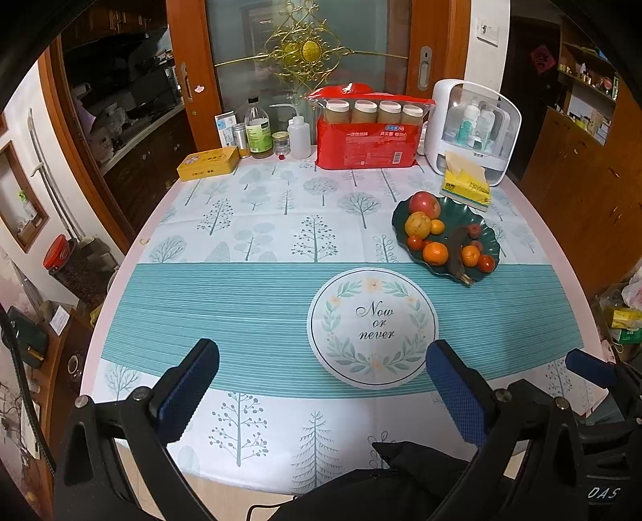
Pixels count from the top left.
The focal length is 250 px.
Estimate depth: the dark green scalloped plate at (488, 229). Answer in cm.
I'd estimate 45 cm.
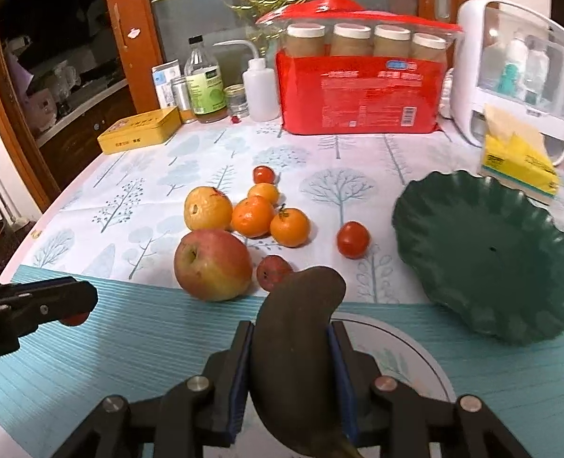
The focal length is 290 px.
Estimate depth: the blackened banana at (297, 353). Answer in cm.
I'd estimate 9 cm.
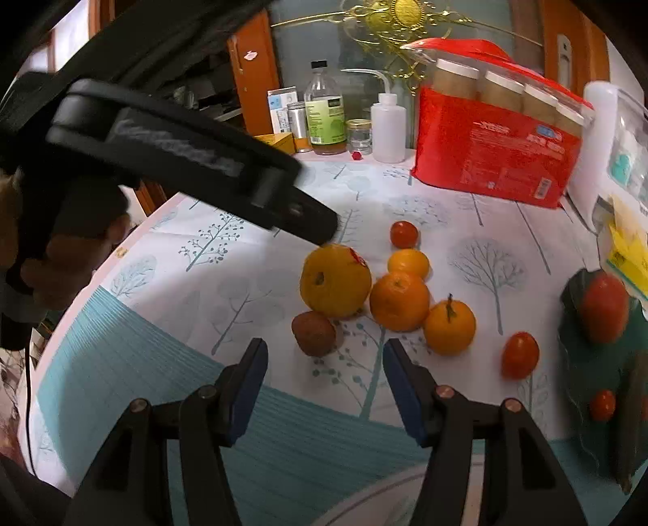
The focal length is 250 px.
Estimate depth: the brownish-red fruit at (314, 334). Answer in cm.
I'd estimate 16 cm.
